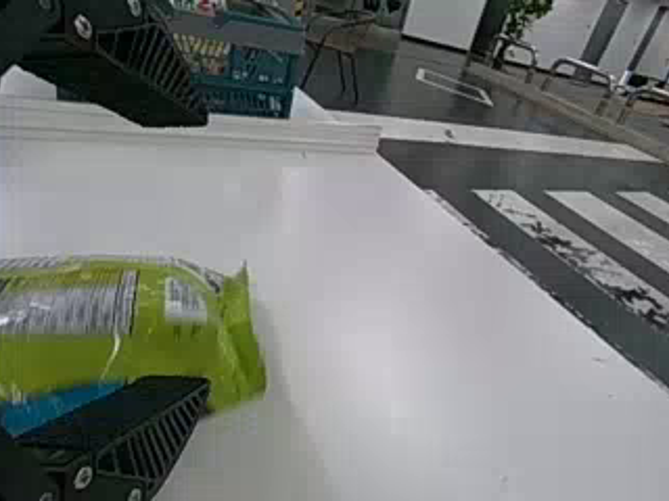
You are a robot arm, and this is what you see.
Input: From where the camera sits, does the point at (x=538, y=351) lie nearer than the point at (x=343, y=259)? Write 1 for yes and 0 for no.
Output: 1
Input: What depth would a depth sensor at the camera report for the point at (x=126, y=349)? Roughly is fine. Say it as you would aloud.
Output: twenty-five centimetres
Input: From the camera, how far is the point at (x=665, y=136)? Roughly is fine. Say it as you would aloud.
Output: six hundred sixty-one centimetres
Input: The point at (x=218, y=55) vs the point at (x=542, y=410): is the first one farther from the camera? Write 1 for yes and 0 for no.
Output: 1
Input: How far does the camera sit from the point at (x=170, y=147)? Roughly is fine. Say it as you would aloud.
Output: fifty-nine centimetres
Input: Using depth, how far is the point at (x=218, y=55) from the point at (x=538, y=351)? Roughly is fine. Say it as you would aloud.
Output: fifty-three centimetres
